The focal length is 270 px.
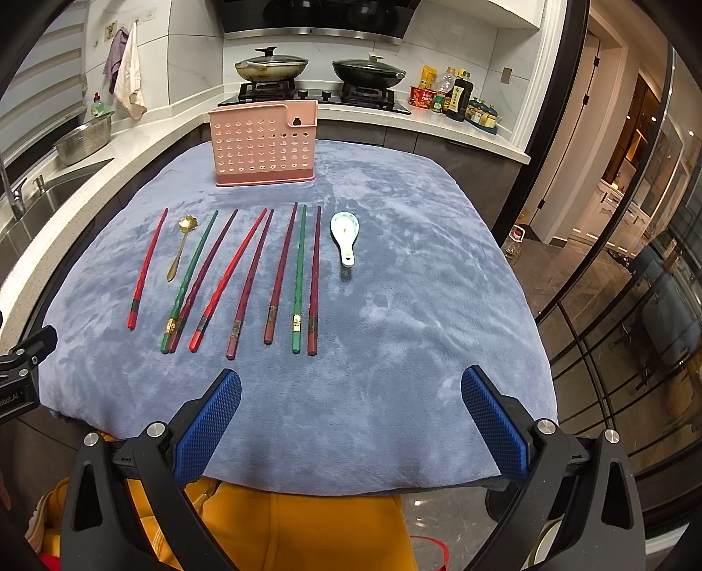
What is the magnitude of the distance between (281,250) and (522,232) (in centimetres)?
154.8

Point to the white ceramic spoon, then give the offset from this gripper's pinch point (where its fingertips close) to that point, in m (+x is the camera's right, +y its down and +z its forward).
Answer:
(345, 235), offset (-0.010, -0.114, 0.221)

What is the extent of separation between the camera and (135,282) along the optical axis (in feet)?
0.860

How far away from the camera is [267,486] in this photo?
0.518ft

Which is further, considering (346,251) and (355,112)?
(355,112)

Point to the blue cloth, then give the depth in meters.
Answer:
(395, 308), 0.285 meters

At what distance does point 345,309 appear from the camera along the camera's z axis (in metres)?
0.278

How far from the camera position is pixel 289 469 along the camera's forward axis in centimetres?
16.9

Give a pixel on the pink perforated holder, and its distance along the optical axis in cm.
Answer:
(263, 147), 39.1 cm

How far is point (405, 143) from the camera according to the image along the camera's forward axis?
883 millimetres

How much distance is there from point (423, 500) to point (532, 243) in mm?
2150

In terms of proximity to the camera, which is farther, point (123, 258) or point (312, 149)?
point (312, 149)

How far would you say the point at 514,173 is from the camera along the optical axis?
95.9cm

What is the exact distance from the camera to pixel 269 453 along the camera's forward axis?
175 mm

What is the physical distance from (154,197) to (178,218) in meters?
0.130

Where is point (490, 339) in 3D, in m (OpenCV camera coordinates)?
(0.152, 0.049, 0.270)

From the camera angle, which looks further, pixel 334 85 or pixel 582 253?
pixel 582 253

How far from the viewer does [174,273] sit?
28.1 centimetres

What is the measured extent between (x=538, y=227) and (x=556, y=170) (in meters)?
0.590

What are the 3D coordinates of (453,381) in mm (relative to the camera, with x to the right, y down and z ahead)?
(94, 81, 235)
